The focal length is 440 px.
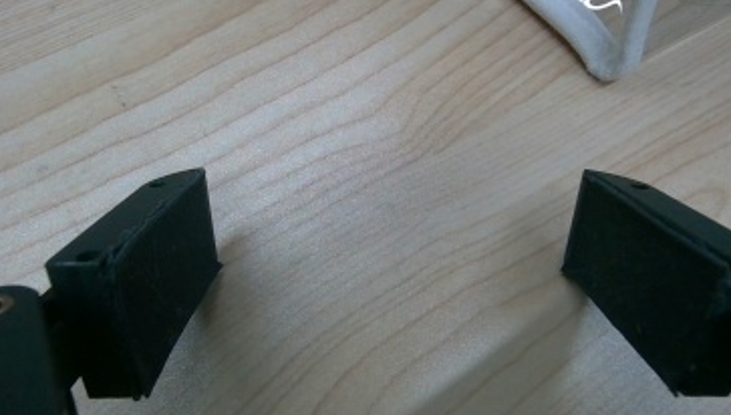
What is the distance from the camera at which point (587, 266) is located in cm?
8.8

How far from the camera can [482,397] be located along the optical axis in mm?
91

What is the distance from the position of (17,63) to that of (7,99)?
1.3 cm

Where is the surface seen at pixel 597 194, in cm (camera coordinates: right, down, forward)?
(4.5, -0.3, 8.4)

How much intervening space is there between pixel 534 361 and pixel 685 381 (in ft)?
0.104

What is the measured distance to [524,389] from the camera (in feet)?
0.302

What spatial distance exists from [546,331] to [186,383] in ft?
0.259

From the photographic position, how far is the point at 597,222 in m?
0.084

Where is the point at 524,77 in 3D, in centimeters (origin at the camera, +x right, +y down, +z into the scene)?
(4.6, -3.8, 12.7)

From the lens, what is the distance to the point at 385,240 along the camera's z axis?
10.5 cm

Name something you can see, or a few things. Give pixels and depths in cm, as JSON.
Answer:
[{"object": "bag", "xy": [613, 31], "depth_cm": 13.5}]

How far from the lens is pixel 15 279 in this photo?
0.099m

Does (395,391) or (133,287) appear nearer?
(133,287)

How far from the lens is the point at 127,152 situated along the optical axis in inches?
4.47

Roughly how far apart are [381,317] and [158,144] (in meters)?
0.073

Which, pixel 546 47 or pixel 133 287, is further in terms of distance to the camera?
pixel 546 47

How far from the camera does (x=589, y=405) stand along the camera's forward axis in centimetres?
9.1

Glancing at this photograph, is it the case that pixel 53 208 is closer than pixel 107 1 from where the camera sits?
Yes
